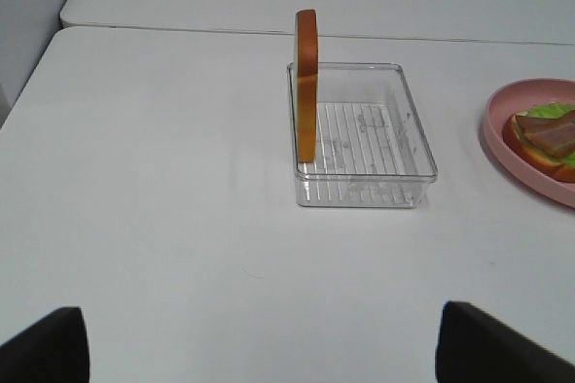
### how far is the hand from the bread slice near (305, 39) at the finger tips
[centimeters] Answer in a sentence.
The distance from the fingertips to the bread slice near (305, 39) is 38.2 centimeters.

